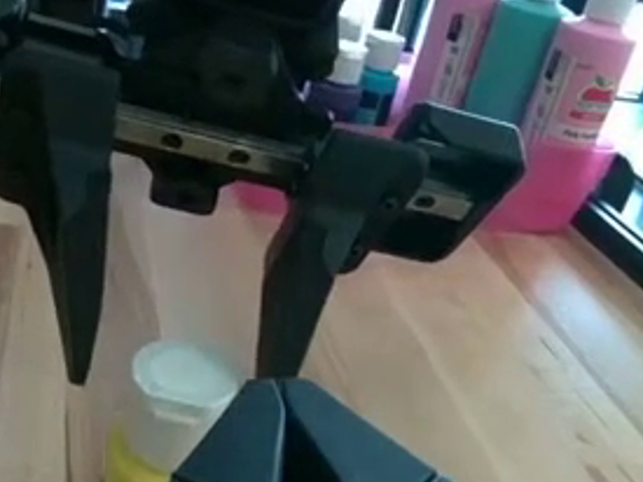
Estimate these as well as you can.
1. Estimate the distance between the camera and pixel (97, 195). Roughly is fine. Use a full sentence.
The distance from the camera to pixel (97, 195) comes out to 18 cm.
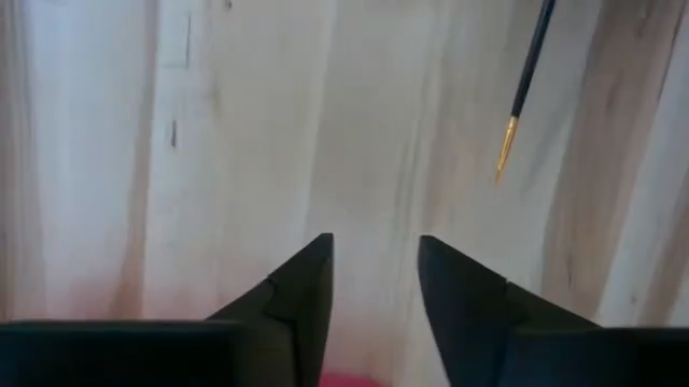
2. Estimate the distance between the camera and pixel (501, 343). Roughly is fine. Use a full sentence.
The distance from the camera to pixel (501, 343) comes out to 6 cm.
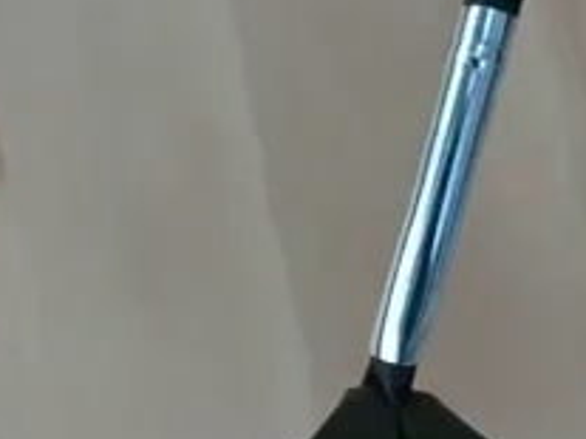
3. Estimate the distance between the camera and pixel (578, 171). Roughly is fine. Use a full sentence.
The distance from the camera to pixel (578, 171) comes out to 14 cm.
